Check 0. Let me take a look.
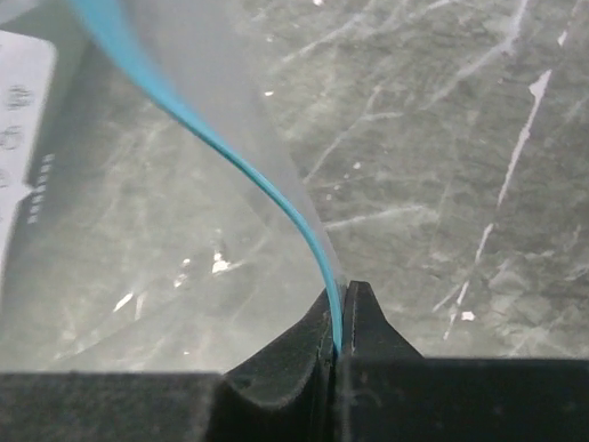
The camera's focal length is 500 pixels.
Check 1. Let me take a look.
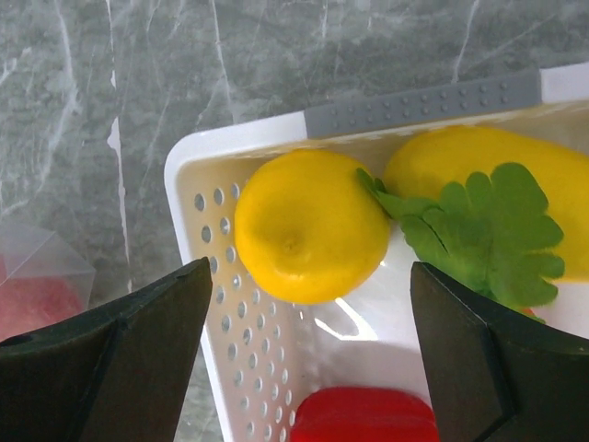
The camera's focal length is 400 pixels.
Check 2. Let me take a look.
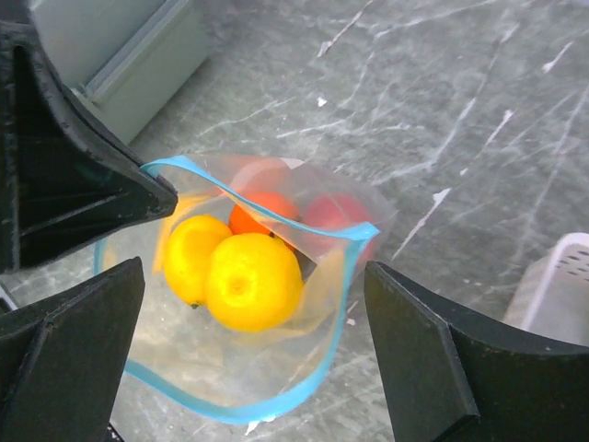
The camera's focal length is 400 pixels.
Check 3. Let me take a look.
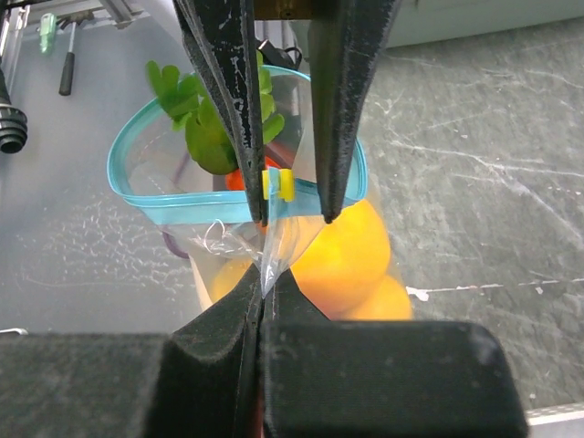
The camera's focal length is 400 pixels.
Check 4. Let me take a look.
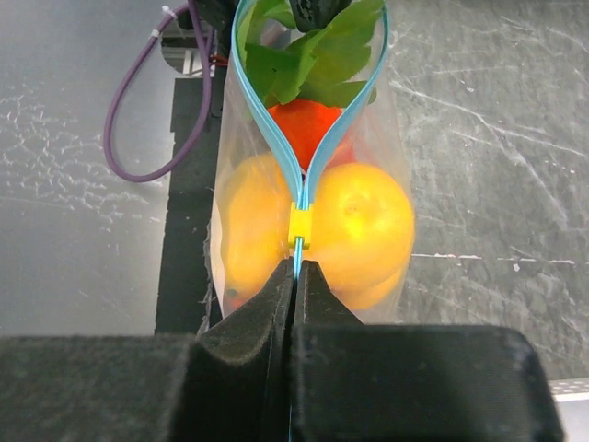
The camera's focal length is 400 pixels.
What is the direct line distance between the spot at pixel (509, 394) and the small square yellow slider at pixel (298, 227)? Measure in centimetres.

10.9 cm

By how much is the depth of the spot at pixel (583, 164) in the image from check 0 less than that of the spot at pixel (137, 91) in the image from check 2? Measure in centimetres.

14.8 cm

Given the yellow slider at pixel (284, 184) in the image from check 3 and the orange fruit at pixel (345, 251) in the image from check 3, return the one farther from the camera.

the orange fruit

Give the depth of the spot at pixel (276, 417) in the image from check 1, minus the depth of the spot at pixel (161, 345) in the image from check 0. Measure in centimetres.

-14.7 cm

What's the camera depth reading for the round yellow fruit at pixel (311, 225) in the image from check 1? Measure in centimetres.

16.9 cm

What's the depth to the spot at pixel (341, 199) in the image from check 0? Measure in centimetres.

35.0 cm

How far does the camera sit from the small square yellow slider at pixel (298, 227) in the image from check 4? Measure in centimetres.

13.7 cm

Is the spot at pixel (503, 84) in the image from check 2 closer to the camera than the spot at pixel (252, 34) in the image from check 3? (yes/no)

no

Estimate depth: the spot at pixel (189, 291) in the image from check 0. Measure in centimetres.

37.5 cm

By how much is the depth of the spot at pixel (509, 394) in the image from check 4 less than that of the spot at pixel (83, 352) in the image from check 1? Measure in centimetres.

4.5 cm

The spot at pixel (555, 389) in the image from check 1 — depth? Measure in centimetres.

5.3 cm

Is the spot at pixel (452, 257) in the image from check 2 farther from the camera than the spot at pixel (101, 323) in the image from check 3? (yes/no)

no

